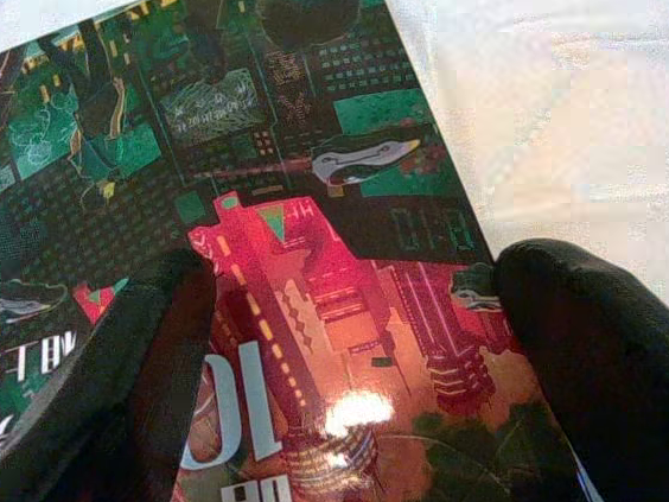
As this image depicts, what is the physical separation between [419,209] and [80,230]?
0.088m

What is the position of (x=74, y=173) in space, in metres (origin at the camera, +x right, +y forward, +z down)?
(-0.073, 0.133, -0.022)

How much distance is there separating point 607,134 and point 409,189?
0.053 metres

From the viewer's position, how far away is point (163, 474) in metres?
0.070

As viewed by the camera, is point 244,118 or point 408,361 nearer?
point 408,361

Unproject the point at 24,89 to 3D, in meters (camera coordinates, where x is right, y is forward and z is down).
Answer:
(-0.100, 0.152, -0.052)

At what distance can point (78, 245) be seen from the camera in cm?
12.4

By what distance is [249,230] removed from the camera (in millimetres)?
117

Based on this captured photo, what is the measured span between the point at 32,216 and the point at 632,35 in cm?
17.3

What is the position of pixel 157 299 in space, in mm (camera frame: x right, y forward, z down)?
(-26, 72, 7)

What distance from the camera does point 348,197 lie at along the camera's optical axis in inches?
4.57

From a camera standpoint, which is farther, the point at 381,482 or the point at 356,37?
the point at 356,37

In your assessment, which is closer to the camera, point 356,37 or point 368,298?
point 368,298

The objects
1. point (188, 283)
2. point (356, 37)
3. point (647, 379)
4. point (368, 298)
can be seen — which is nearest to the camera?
point (647, 379)

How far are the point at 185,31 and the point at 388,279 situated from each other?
0.101 metres

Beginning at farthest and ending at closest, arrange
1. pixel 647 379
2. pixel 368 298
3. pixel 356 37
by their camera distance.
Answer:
pixel 356 37
pixel 368 298
pixel 647 379

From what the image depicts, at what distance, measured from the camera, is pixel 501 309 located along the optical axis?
0.101m

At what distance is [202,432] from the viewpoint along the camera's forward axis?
0.102 metres

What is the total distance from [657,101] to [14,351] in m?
0.172

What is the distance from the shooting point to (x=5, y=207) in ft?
0.442

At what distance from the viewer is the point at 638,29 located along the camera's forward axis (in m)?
0.133

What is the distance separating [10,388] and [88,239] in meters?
0.039

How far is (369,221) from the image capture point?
0.113 meters
